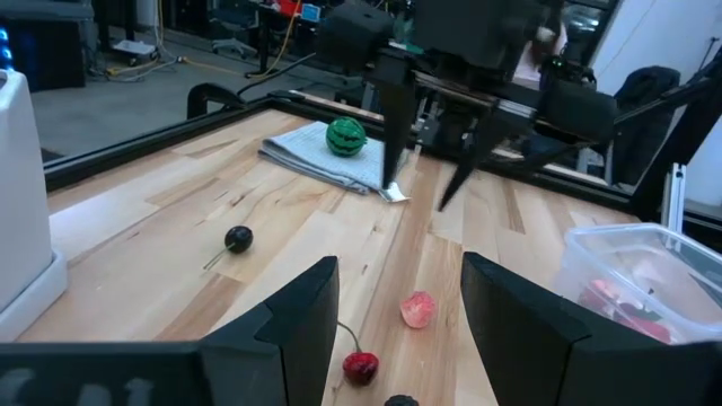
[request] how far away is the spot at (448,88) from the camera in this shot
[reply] 9.3in
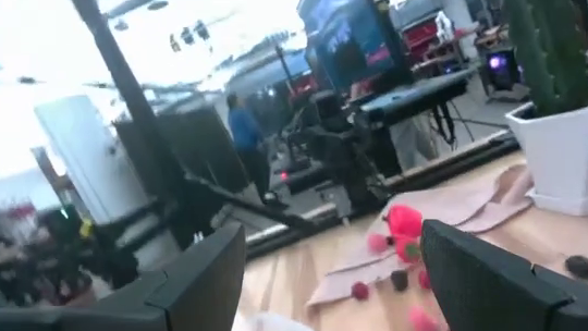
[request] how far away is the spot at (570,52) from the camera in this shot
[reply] 16.9in
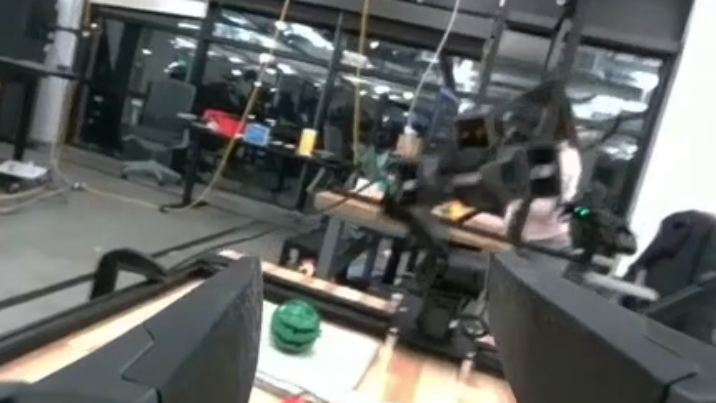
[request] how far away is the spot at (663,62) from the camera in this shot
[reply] 172.7in
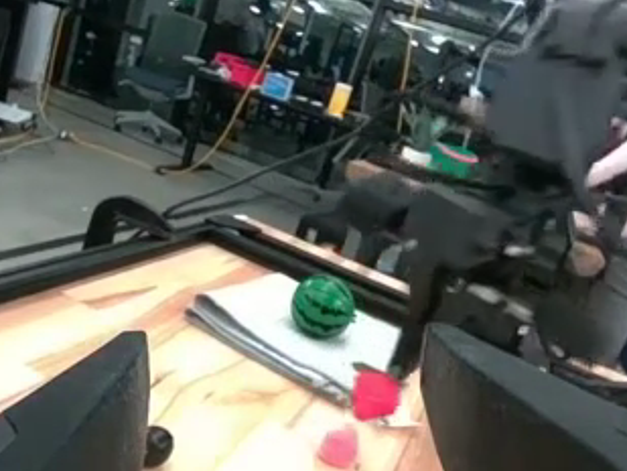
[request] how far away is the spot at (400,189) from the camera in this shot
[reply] 18.4in
